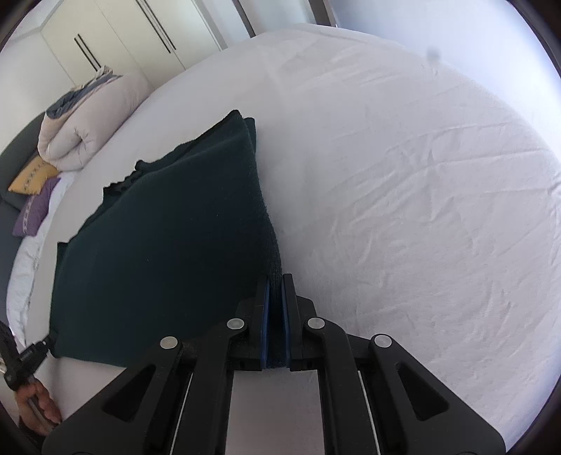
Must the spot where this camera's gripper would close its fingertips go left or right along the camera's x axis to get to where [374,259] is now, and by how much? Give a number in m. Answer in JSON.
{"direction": "right", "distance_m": 0.060}

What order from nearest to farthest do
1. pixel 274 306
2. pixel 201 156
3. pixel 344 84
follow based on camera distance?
pixel 274 306 → pixel 201 156 → pixel 344 84

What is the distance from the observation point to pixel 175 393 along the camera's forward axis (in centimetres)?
4.6

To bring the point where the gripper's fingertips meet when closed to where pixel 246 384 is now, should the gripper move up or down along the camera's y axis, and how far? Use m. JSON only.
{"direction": "down", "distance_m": 0.061}

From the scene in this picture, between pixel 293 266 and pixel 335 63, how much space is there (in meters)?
0.390

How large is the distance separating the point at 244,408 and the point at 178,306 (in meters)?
0.090

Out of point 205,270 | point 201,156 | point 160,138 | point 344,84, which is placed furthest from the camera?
point 160,138

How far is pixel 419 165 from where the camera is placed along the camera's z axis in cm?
15.0

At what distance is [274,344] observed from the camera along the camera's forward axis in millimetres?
104

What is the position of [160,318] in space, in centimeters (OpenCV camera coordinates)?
(-9.8, 7.3, 14.6)

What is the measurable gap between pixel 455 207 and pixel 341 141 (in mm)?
121

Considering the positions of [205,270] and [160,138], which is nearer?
[205,270]

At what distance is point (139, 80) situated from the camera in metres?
0.912

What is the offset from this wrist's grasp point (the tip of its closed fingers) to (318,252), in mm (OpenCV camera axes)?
(25, -22, 11)

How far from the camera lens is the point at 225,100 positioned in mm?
352

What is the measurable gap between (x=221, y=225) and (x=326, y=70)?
0.335 meters

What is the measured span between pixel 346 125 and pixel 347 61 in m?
0.236

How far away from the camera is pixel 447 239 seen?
116 mm

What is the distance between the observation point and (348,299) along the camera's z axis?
120 mm

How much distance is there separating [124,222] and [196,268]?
0.438ft

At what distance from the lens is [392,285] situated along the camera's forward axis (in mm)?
116

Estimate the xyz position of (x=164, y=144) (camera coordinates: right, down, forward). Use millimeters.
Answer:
(-217, -163, 339)

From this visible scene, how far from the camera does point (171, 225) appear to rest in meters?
0.171

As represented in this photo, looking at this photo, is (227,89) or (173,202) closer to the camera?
(173,202)

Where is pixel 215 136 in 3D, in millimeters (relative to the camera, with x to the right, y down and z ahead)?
(-74, -107, 222)

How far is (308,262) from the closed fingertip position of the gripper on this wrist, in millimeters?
25

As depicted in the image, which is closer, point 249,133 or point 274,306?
point 274,306
